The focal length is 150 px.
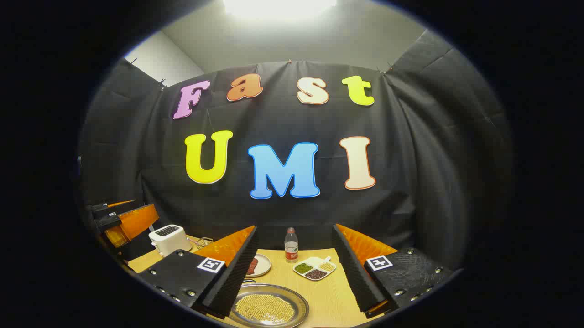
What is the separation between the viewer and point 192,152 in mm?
678

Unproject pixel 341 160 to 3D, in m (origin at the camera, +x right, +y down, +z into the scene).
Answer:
(0.236, -0.039, 0.689)

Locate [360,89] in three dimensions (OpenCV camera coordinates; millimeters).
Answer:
(420, -549, 715)

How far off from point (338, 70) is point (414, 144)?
0.73 m

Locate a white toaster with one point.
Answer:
[169,237]

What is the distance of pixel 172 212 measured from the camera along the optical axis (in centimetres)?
62.1

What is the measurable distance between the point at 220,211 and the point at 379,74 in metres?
1.46

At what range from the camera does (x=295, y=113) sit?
0.71 m

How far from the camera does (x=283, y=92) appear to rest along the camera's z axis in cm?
72.0

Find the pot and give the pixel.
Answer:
(302,306)

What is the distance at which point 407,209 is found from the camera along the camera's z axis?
0.61 meters

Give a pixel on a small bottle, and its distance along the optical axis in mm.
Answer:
(290, 246), 557 mm

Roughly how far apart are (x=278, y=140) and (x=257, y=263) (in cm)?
68.4

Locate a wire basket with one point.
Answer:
(203,241)

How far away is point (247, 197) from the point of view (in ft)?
2.28

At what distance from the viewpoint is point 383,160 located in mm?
674

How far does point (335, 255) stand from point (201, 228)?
76.3 cm

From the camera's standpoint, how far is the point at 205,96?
71.5 cm
